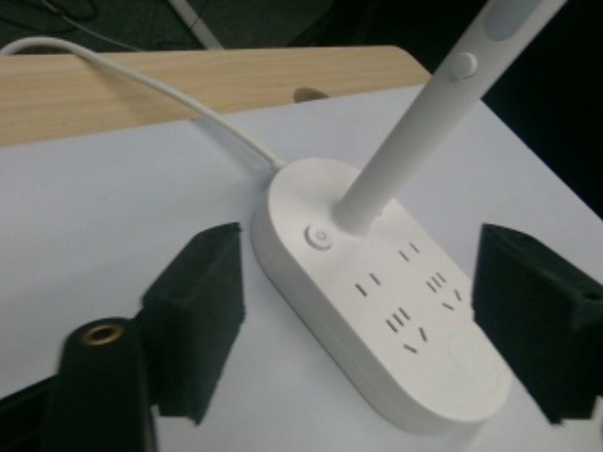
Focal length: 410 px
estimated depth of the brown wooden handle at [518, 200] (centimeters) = not in frame
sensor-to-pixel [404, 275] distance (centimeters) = 23.2
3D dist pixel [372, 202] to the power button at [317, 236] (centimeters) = 3.4
